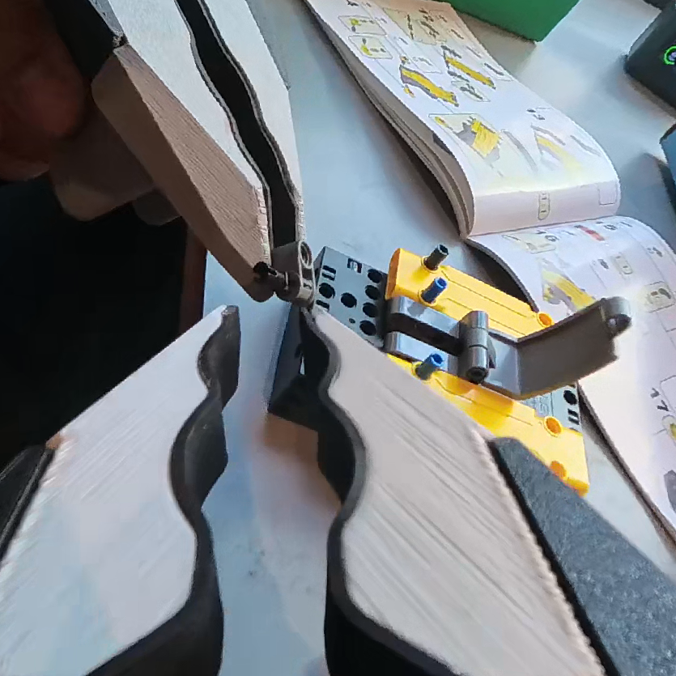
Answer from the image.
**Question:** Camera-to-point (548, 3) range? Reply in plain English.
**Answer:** The depth is 45.7 cm.

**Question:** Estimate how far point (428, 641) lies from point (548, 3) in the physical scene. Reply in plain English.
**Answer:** Roughly 47.8 cm.

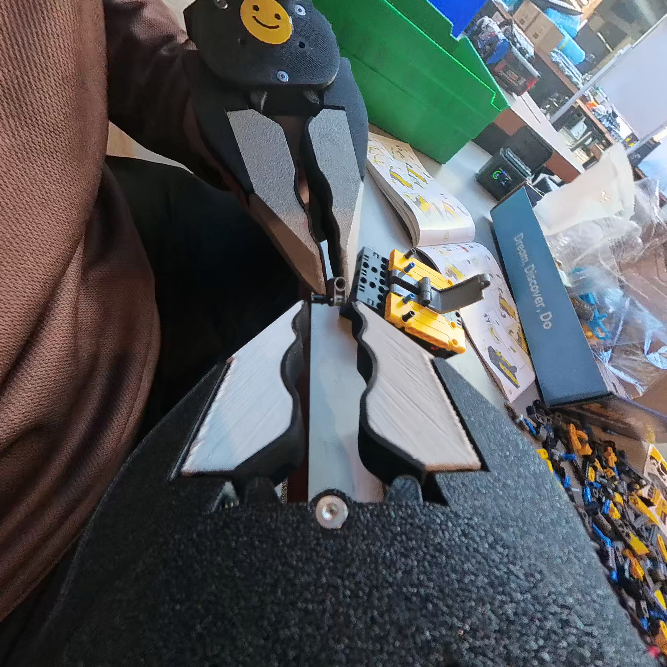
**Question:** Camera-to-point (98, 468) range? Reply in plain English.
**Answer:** The depth is 14.2 cm.

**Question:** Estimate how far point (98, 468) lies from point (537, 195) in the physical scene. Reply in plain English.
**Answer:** Roughly 57.2 cm.

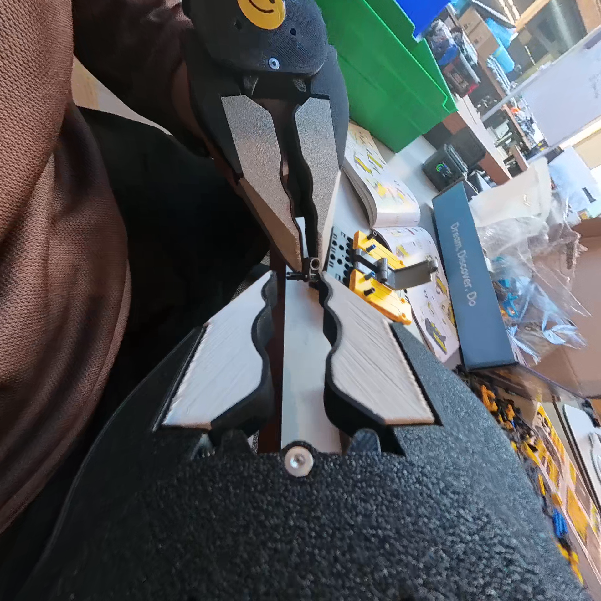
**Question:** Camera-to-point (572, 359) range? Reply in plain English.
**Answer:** The depth is 41.0 cm.

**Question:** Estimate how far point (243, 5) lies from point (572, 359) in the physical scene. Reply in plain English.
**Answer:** Roughly 60.2 cm.

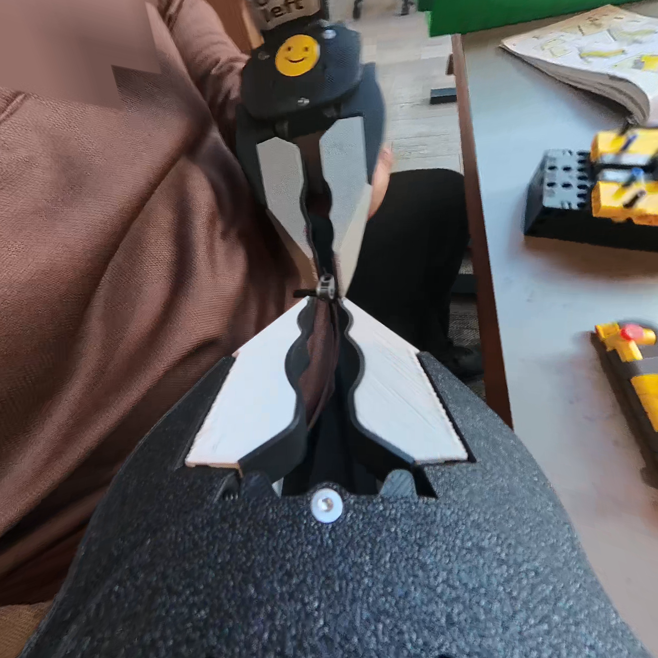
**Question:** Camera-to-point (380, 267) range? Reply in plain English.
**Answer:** The depth is 34.5 cm.

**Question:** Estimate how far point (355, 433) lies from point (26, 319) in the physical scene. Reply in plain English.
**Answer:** Roughly 12.3 cm.

